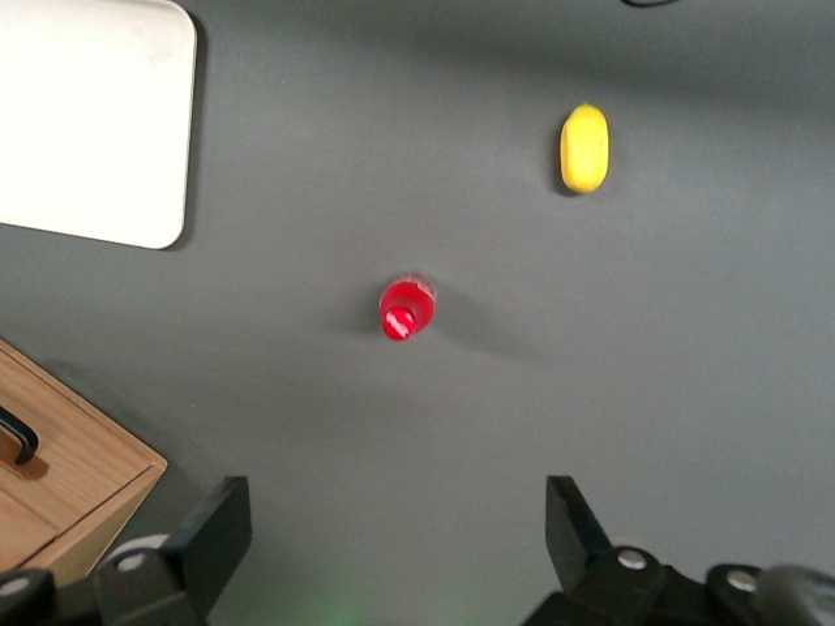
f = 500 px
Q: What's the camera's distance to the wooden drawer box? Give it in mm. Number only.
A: 490
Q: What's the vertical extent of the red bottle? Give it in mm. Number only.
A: 186
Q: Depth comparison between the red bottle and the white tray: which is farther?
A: white tray
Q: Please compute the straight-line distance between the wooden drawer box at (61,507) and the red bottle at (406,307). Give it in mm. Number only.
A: 402
